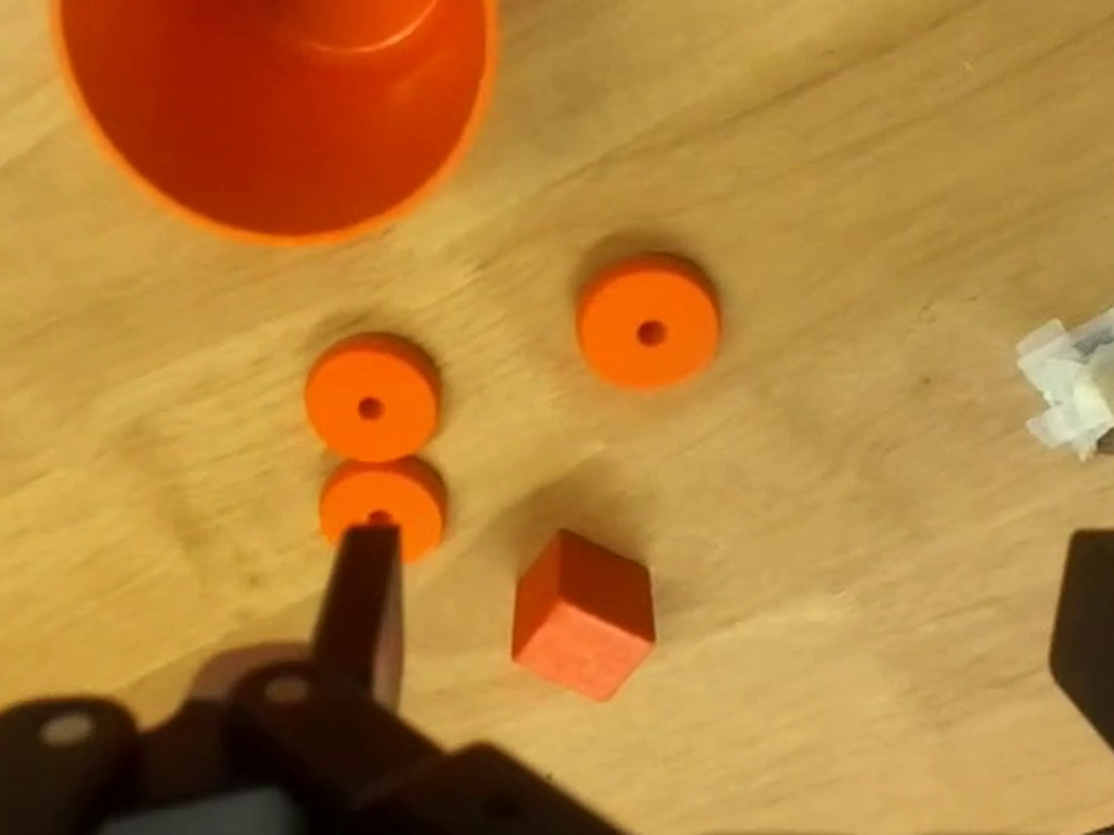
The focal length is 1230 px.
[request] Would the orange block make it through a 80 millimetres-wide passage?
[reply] Yes.
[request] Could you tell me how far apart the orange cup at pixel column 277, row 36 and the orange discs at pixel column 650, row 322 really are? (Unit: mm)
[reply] 117
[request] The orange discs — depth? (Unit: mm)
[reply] 323
